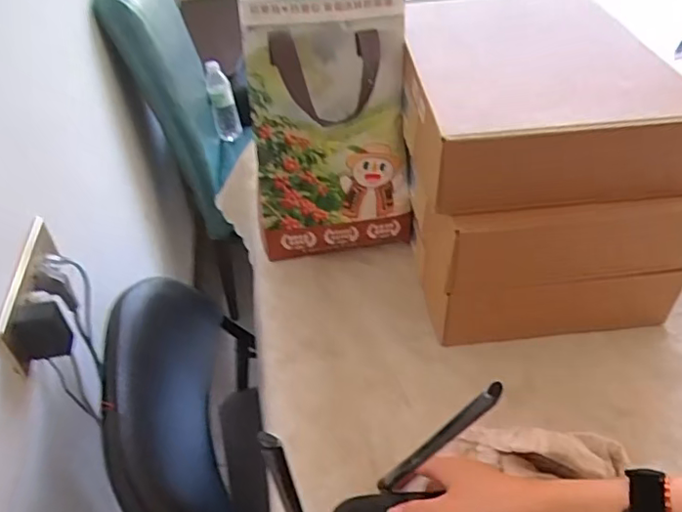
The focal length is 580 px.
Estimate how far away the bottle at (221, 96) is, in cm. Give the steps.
Opposite edges: (212, 60), (233, 141)
Actual size ≈ 21.8 cm
Size in pixels = sqrt((233 - 212)^2 + (141 - 60)^2) = 84 px
Distance from the camera = focal length * actual size / size in pixels = 580 * 21.8 / 84 = 150.5 cm
